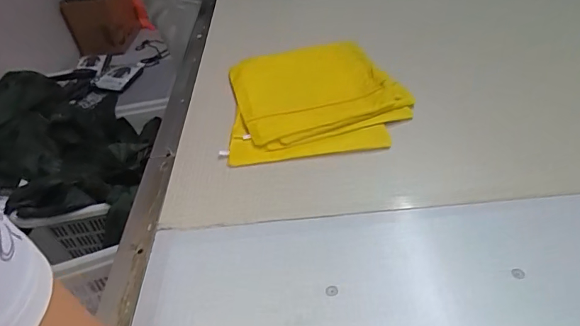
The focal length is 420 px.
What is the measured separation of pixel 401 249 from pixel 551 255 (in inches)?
7.24

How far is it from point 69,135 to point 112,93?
837 millimetres

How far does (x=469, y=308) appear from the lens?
0.473 m

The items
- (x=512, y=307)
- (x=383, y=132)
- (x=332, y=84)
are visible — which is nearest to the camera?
(x=512, y=307)

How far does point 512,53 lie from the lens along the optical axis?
0.770m

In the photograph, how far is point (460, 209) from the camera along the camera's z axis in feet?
1.920

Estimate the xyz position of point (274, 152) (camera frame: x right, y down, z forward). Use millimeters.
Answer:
(-26, -17, 701)

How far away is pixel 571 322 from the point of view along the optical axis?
464 millimetres

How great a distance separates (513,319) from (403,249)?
0.460 ft

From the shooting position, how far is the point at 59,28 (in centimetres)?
235.9

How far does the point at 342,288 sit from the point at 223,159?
0.306m

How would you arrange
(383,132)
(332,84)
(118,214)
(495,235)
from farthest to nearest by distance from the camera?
(118,214) → (332,84) → (383,132) → (495,235)

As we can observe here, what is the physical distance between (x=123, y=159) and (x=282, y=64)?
0.657 metres

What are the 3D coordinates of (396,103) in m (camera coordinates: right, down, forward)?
(0.191, -0.108, 0.762)

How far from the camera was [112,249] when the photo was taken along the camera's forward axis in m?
1.093

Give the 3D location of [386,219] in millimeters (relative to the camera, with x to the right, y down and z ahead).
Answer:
(134, 78, 588)

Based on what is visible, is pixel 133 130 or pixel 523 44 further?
pixel 133 130

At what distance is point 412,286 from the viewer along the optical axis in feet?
1.626

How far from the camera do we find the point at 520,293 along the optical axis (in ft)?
1.579

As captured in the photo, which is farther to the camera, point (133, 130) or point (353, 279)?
point (133, 130)

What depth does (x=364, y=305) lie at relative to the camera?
0.484m

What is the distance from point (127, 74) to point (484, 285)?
229.6 cm

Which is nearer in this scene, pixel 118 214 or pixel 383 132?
pixel 383 132
